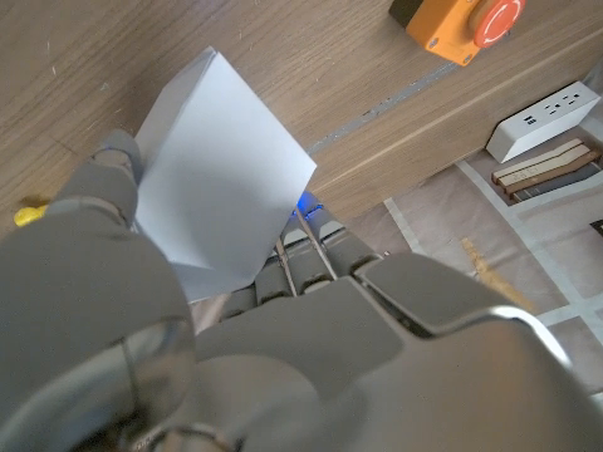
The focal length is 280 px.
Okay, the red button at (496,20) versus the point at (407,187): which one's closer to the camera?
the red button at (496,20)

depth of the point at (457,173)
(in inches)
24.0 inches

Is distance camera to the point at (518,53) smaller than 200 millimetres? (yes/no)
no

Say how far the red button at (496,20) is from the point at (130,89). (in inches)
12.3 inches

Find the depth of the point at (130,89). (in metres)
0.239 metres

